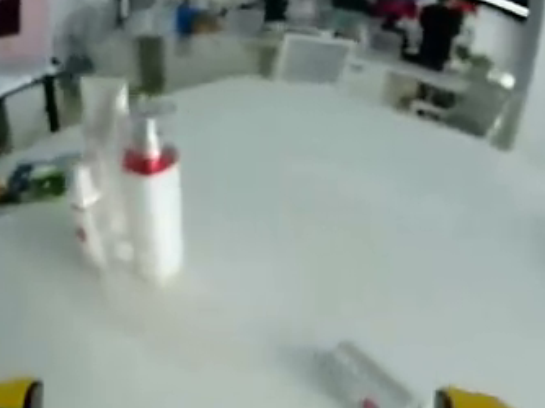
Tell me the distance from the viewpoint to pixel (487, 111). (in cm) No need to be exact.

175 cm.

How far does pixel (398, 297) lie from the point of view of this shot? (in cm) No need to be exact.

33 cm.

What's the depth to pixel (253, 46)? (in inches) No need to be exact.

101 in.

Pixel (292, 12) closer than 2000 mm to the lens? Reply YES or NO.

NO.

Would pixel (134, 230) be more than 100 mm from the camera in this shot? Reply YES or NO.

YES.

